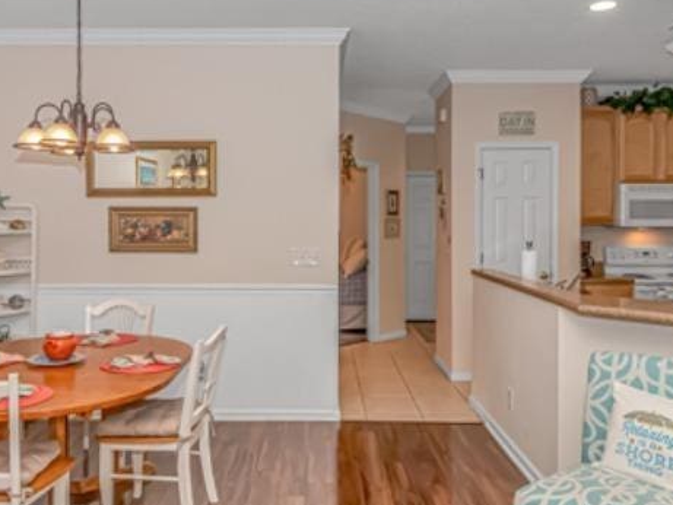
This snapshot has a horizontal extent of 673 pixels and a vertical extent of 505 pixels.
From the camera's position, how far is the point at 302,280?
4.30 m

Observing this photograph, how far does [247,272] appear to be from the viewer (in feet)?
14.0

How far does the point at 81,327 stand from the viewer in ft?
13.8

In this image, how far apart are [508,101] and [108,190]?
11.2 feet

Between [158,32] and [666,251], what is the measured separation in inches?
185

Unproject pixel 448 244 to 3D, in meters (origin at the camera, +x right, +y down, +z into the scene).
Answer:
(1.00, -0.07, 5.57)

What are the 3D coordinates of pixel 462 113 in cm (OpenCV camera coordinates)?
(108, -121, 537)

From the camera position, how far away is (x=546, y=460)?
122 inches

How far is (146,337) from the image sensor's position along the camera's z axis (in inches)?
131

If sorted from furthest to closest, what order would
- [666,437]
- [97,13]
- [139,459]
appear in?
[97,13], [139,459], [666,437]

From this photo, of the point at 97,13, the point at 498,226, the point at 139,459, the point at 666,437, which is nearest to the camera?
the point at 666,437

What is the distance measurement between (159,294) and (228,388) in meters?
0.82

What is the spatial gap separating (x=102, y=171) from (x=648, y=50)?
4.13 metres

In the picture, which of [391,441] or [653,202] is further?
[653,202]

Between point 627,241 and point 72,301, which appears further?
point 627,241

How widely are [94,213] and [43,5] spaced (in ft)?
4.53

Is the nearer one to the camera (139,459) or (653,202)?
(139,459)

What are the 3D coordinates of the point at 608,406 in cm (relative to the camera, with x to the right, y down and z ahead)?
(102, 58, 241)

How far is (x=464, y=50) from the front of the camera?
4658 millimetres

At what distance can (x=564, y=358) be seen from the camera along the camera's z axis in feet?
9.47

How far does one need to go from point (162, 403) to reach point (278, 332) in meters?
1.42

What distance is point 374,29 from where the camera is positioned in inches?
163

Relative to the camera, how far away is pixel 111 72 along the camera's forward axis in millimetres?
4163
